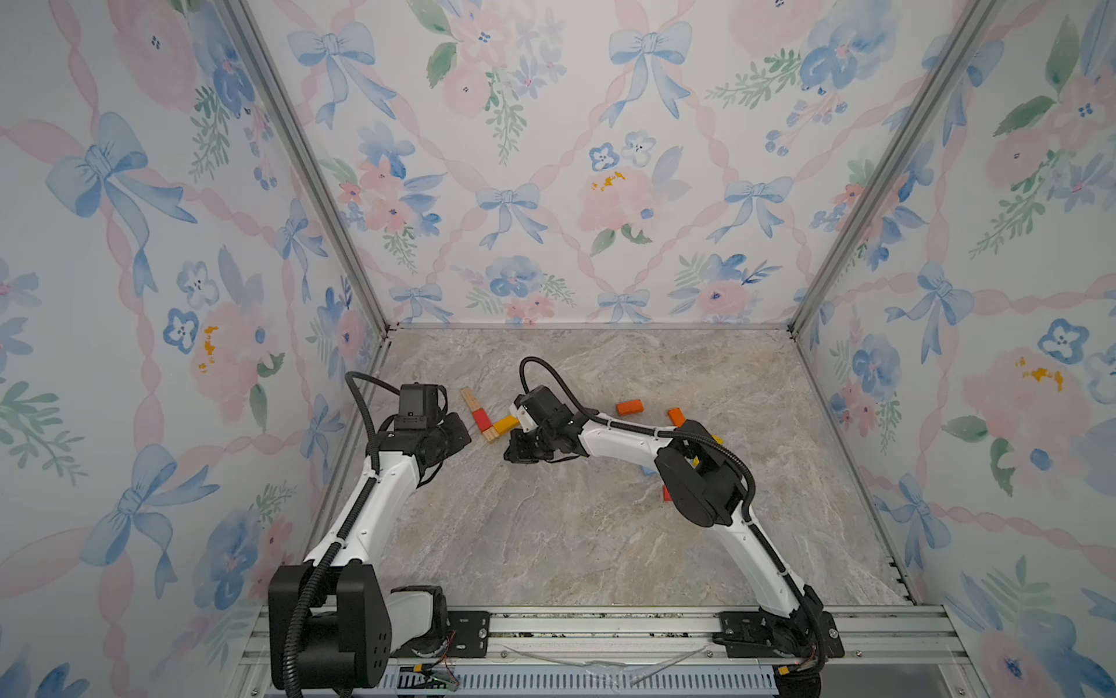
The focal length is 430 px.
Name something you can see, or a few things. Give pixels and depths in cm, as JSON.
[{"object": "red rectangular block", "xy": [482, 420], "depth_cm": 103.5}]
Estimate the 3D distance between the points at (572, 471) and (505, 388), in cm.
28.0
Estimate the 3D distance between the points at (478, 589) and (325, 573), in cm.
45.4
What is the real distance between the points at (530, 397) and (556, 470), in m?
0.228
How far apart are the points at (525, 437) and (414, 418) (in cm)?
28.2
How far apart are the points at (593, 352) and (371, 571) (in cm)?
84.4
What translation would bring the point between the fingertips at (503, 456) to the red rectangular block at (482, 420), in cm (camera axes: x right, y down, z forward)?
-6.1, -7.4, 6.8
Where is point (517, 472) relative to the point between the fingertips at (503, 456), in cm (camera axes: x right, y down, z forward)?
3.1, 3.1, -1.1
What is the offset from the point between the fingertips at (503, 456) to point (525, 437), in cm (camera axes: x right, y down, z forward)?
5.6, -5.5, -7.6
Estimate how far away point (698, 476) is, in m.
0.596
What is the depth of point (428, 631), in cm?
63.8
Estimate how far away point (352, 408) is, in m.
1.119
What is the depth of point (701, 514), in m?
0.590
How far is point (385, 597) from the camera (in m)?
0.443
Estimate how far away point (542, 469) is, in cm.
96.1
